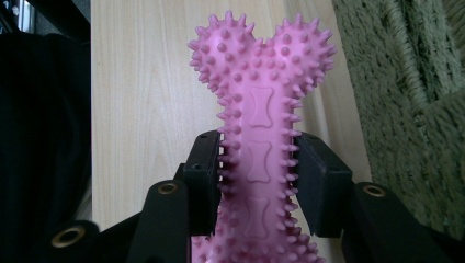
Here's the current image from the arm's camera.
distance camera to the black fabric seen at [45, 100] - 30.4 centimetres.
